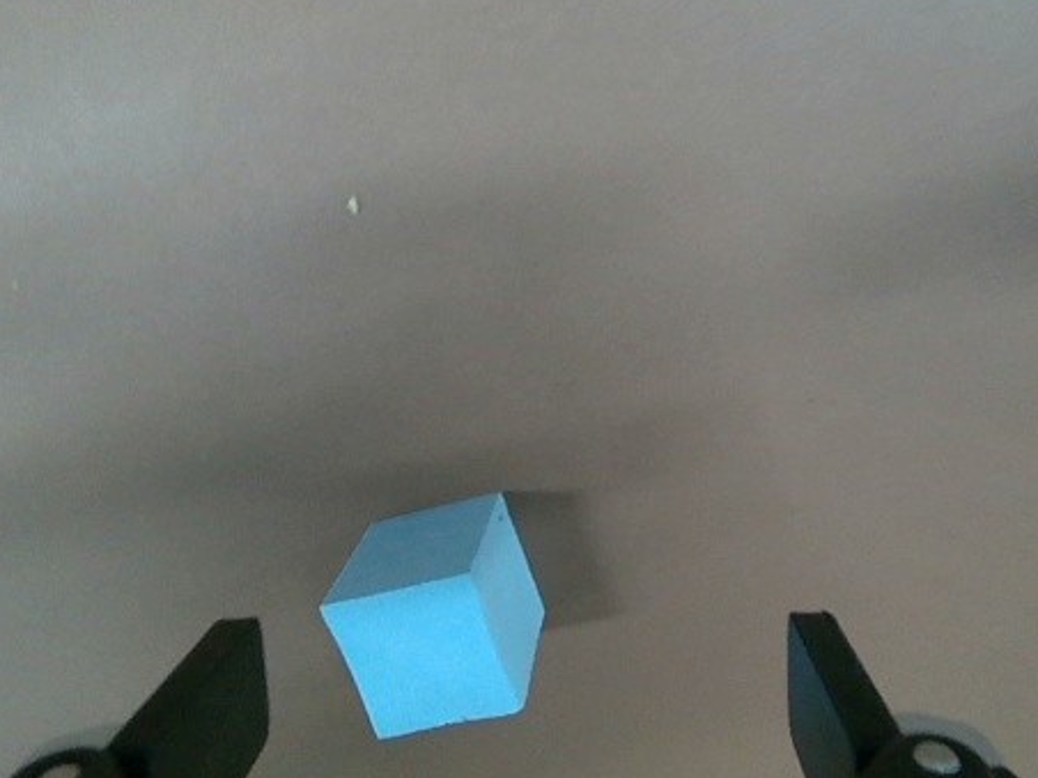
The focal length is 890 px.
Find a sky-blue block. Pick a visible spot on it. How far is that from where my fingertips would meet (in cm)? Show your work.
Where the fingertips would meet: at (528, 632), depth ≈ 16.4 cm
Sky-blue block: at (435, 609), depth ≈ 30.4 cm
Forward = object depth − fingertip depth = 30.4 − 16.4 = 14.0 cm
Right of the fingertips ≈ -4.1 cm
Down from the fingertips ≈ 4.3 cm
Total distance = √(forward² + right² + down²) = √(14.0² + (-4.1)² + 4.3²) = 15.2 cm
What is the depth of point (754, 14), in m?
0.304
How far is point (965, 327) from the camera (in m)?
0.328
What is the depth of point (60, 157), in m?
0.335
